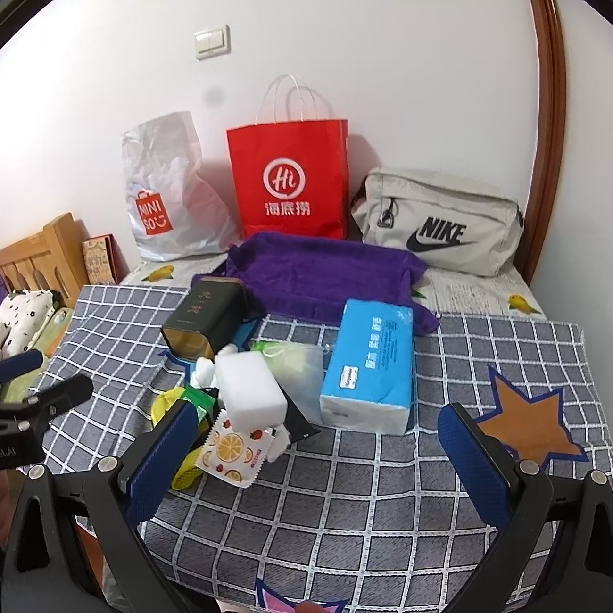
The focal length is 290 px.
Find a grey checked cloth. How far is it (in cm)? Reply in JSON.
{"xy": [359, 495], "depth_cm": 23.8}
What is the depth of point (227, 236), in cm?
61.9
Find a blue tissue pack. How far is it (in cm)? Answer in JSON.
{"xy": [368, 368], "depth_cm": 28.5}
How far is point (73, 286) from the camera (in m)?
0.802
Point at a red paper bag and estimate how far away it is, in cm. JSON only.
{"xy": [289, 184], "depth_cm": 53.2}
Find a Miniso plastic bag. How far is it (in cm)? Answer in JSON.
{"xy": [169, 208], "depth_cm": 49.9}
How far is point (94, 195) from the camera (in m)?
0.696
